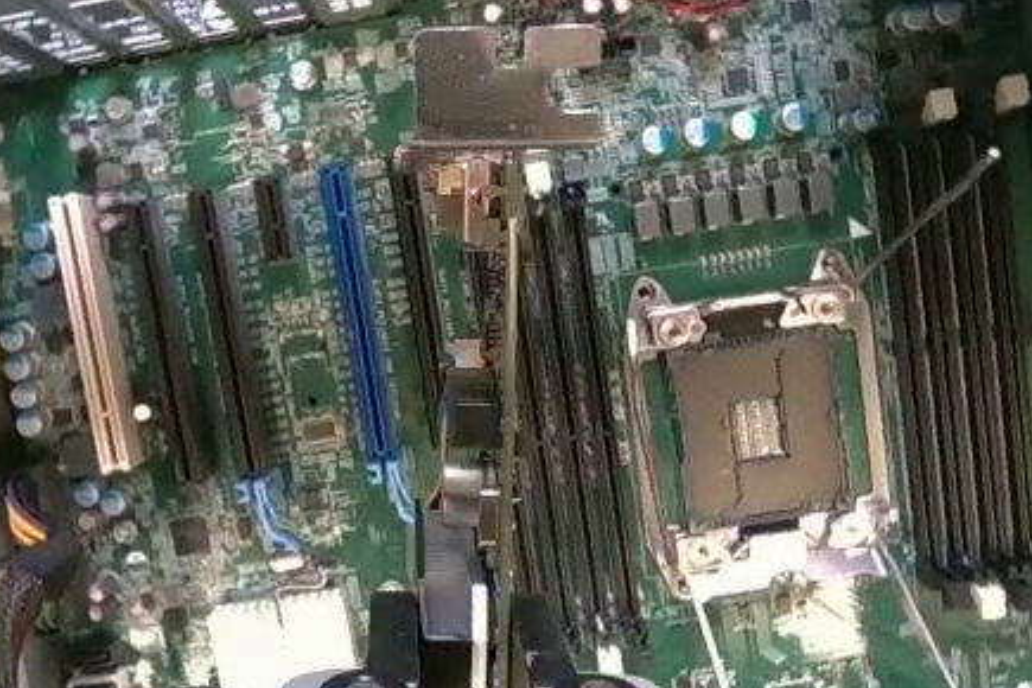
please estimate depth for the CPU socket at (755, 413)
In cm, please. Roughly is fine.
29
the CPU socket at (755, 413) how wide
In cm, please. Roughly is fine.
7
